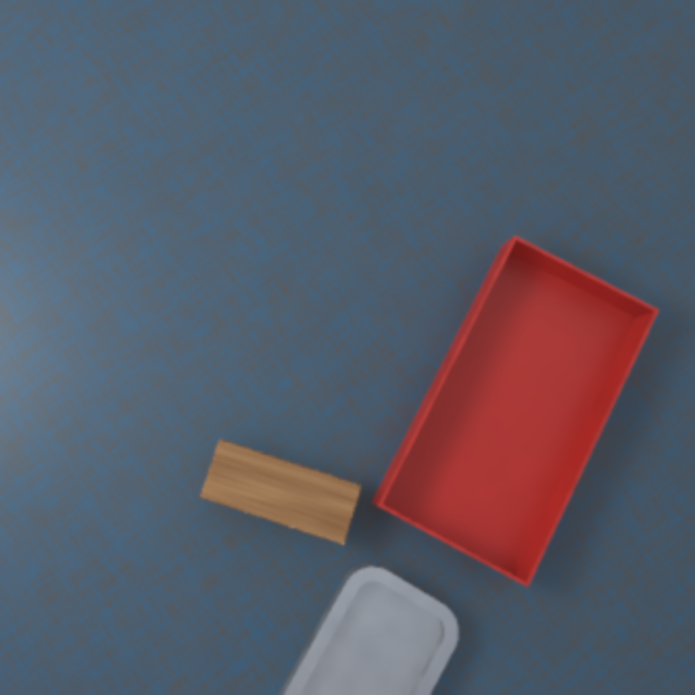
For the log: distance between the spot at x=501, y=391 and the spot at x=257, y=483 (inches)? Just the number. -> 5.9
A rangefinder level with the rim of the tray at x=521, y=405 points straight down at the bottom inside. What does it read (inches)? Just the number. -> 1.0
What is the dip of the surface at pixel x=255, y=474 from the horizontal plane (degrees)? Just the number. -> 0
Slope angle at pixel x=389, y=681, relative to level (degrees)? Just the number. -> 0
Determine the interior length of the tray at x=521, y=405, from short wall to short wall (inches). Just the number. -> 6.4
